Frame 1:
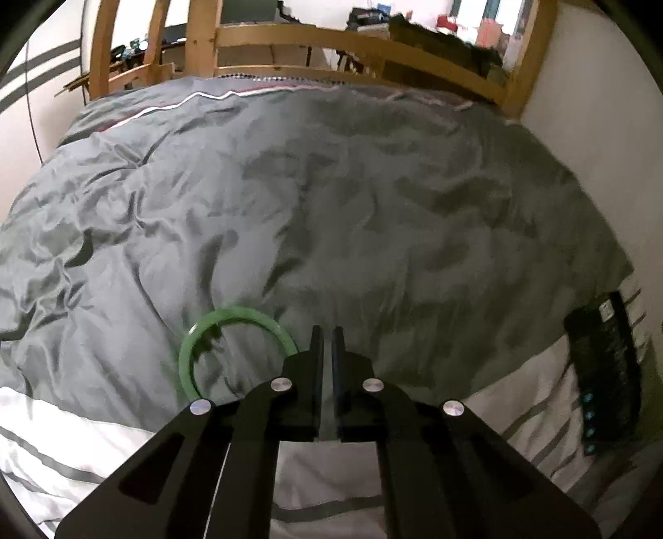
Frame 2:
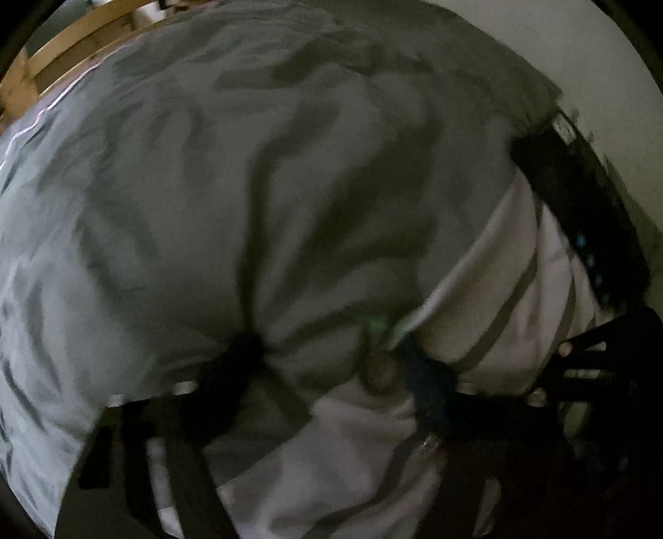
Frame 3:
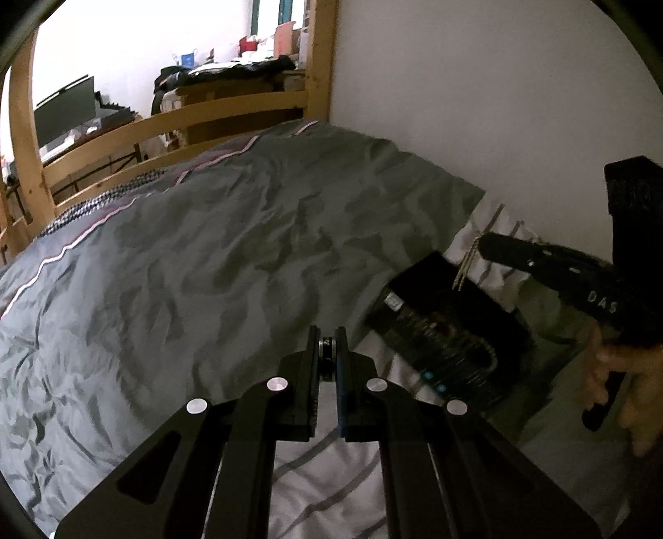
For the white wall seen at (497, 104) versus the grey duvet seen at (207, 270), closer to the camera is the grey duvet.
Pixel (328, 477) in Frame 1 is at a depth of eleven centimetres.
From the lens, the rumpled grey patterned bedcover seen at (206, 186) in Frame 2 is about twelve centimetres away.
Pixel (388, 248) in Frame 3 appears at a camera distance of thirty-seven centimetres.
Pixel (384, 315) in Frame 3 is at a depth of twenty-six centimetres.
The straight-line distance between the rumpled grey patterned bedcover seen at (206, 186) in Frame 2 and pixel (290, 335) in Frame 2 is nine centimetres.
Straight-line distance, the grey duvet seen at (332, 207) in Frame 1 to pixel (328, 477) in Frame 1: twenty-two centimetres.
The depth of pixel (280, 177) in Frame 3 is fifty-two centimetres.
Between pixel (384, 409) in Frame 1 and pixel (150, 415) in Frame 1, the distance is twelve centimetres.
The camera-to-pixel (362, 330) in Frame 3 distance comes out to twenty-nine centimetres.
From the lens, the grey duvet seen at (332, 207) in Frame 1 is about twenty-four centimetres away.
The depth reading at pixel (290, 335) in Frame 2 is ten centimetres.
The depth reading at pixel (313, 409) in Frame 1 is seven centimetres.
